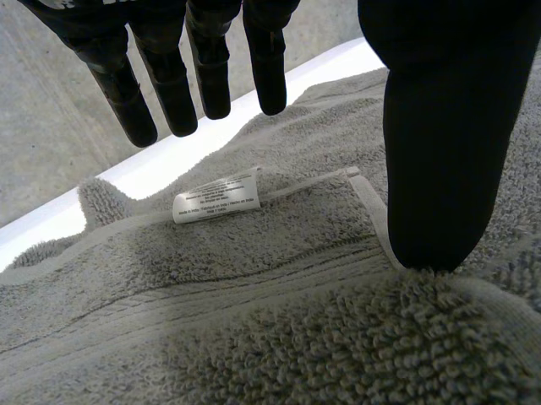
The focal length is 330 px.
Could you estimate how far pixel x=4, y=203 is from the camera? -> roughly 20.8in
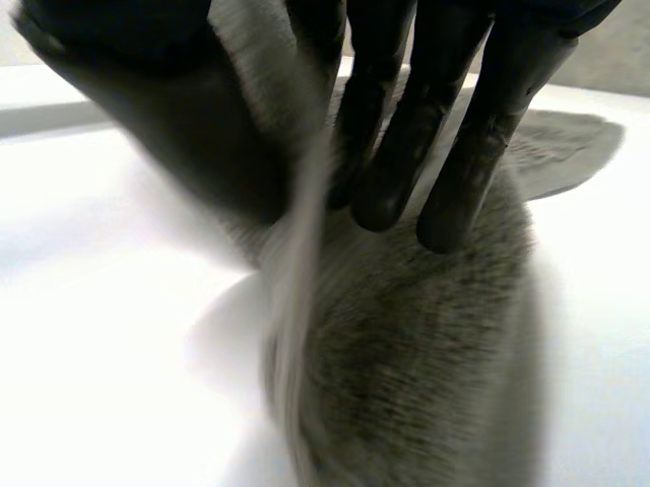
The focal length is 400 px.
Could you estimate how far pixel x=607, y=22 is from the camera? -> roughly 20.9in
